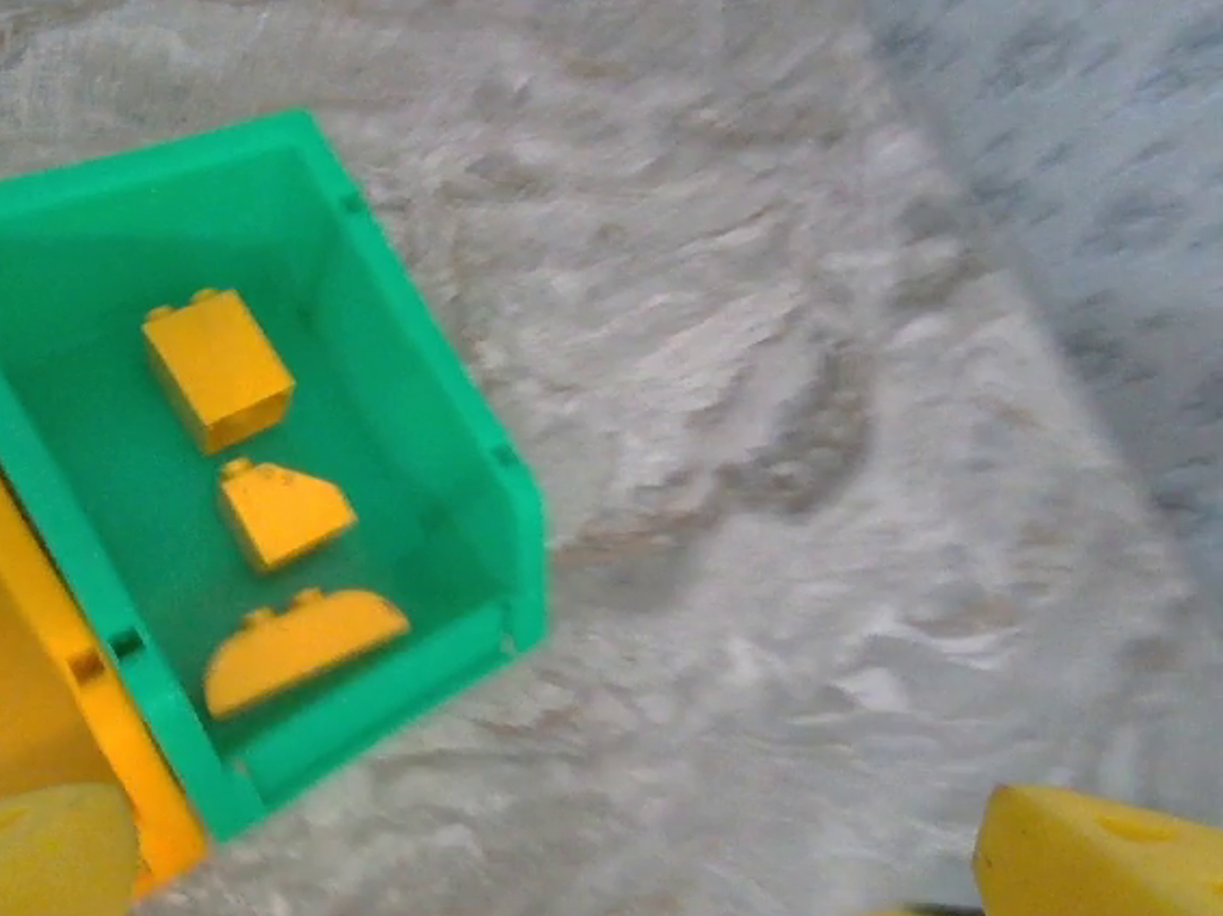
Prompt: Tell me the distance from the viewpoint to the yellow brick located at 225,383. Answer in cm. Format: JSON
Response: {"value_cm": 26.9}

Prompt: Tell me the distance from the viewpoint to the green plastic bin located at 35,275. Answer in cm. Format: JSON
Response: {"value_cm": 24.0}

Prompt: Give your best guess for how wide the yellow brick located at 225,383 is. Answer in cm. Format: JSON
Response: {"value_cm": 3.5}

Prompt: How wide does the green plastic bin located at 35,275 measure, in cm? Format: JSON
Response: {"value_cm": 11.9}

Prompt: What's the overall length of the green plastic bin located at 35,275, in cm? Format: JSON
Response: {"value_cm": 18.1}

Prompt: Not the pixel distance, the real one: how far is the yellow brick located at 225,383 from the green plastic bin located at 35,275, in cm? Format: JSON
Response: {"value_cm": 5.9}

